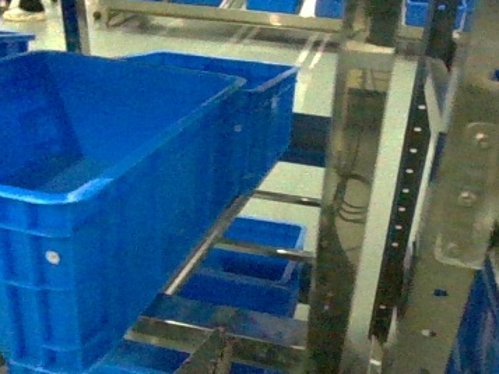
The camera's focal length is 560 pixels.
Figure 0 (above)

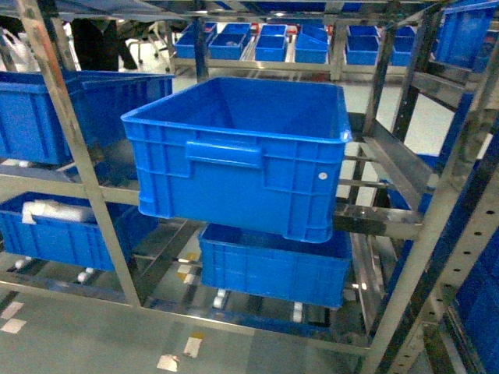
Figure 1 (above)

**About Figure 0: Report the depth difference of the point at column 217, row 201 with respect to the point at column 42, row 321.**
293 mm

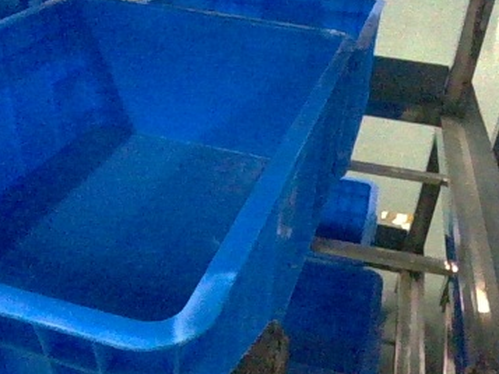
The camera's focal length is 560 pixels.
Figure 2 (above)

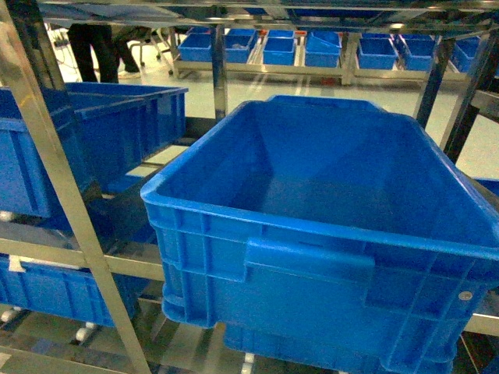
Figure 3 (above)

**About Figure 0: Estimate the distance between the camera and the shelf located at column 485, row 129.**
411 mm

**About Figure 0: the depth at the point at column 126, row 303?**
498 mm

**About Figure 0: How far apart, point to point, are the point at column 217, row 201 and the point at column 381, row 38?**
397 mm

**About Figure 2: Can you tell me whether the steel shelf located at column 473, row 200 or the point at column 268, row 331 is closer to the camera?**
The point at column 268, row 331

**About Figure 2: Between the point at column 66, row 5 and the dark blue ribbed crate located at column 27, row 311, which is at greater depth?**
The point at column 66, row 5

